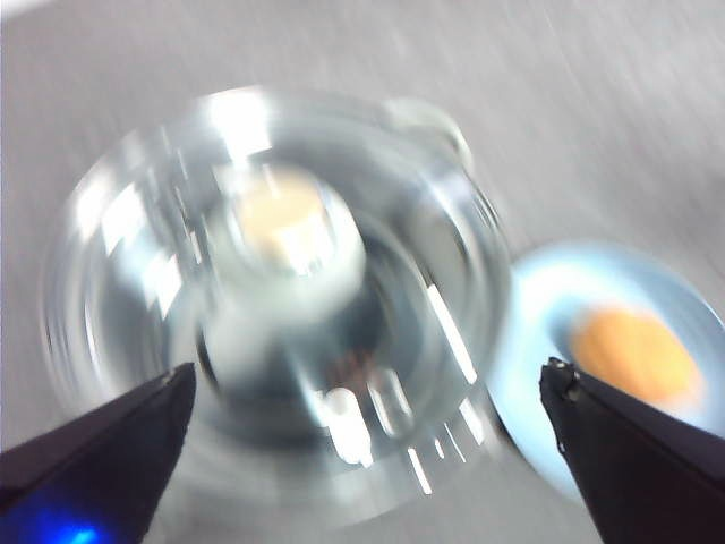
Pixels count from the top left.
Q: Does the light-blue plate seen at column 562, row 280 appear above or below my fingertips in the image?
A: The light-blue plate seen at column 562, row 280 appears above the fingertips in the image.
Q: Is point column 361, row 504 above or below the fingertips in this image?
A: Point column 361, row 504 appears below the fingertips in the image.
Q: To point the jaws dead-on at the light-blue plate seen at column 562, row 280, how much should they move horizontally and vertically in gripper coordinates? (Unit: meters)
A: It's 0.16 m right and 0.08 m down in the gripper's frame.
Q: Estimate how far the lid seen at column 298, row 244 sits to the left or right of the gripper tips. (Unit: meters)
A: Roughly 0.03 m left.
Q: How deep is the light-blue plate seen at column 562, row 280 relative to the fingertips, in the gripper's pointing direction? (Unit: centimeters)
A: 28 cm from the fingertips.
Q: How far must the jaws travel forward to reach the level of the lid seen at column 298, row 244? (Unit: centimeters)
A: Roughly 10 cm ahead of the tips.
